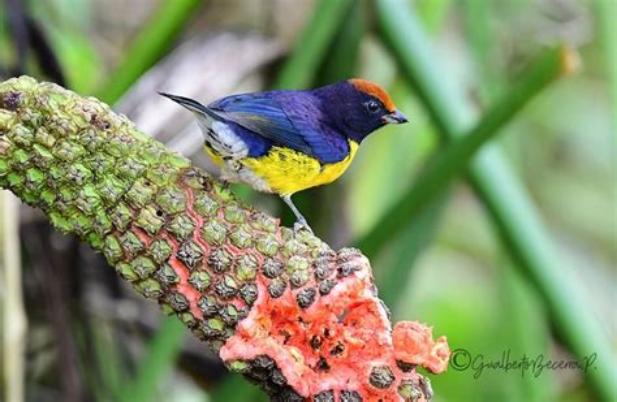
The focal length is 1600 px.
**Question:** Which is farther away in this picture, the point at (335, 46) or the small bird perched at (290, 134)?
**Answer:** point at (335, 46)

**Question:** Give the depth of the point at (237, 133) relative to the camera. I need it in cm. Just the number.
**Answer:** 64.0

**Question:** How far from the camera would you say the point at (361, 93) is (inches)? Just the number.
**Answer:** 25.8

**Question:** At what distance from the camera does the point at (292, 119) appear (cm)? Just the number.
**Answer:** 63.7

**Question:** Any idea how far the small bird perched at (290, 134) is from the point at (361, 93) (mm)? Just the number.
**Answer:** 39

